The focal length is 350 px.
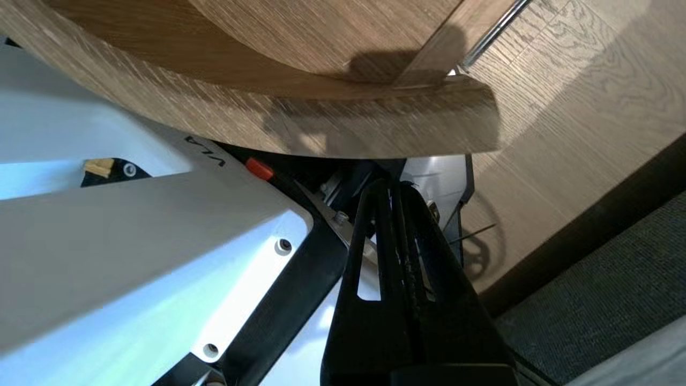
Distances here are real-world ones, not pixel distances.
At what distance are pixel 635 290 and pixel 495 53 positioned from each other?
1.296 feet

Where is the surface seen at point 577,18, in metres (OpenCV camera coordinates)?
(0.344, -0.258, 0.505)

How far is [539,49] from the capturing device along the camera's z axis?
20.80 inches

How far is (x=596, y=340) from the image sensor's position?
0.456 m

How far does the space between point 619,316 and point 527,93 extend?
343mm

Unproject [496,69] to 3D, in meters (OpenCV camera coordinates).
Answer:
(0.245, -0.201, 0.556)

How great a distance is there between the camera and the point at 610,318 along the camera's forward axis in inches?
18.36

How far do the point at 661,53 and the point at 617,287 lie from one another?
13.16 inches

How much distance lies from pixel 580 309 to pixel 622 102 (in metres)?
0.316

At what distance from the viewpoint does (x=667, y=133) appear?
51.1 centimetres

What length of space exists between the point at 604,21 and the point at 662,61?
0.313 ft

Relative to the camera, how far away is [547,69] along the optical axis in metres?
0.532

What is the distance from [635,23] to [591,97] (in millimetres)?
106

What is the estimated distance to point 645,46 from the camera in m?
0.488

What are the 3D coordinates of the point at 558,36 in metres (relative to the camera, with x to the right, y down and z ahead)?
(0.322, -0.237, 0.517)

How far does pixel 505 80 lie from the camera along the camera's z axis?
1.821 feet

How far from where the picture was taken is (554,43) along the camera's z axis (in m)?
0.520

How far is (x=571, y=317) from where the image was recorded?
0.517 meters
